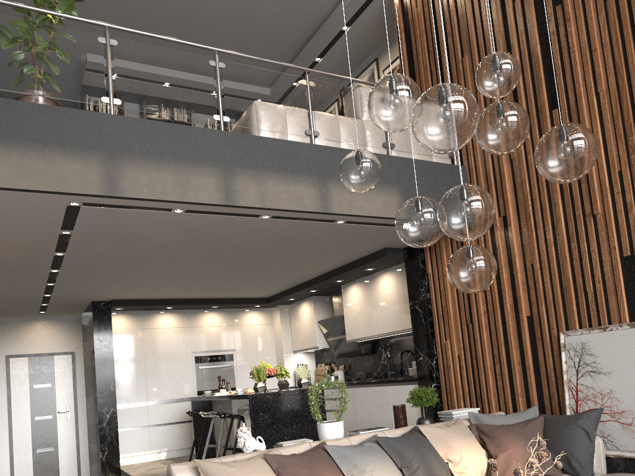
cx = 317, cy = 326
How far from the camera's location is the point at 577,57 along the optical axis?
173 inches

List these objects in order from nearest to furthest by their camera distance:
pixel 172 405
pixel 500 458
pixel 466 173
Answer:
pixel 500 458
pixel 466 173
pixel 172 405

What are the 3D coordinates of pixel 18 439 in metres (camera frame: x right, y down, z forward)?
(-4.57, 1.73, 8.30)

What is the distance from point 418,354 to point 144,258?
3.13 m

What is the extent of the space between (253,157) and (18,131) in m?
1.65

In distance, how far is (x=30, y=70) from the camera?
145 inches

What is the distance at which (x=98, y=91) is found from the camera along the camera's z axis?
12.8 ft

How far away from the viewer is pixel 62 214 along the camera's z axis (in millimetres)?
4036

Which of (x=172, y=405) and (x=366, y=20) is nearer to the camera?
(x=366, y=20)

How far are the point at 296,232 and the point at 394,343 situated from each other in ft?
9.41

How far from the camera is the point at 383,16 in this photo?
6.91 m

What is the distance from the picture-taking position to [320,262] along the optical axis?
6.60 meters

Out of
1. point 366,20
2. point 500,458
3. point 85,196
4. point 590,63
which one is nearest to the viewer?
point 85,196

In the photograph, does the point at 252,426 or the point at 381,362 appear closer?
the point at 252,426

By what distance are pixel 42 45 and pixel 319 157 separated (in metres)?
2.17

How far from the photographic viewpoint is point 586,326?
4431 millimetres

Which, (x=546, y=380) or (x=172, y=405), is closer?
(x=546, y=380)

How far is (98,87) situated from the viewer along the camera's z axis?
3.90m

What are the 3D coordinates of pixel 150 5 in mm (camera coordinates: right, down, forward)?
(-2033, -3915, 6627)

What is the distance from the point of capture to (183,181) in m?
4.03

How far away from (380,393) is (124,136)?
4.24 metres

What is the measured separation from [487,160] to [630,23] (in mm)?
1533

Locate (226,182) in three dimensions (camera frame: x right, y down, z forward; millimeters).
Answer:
(-707, -1112, 4196)
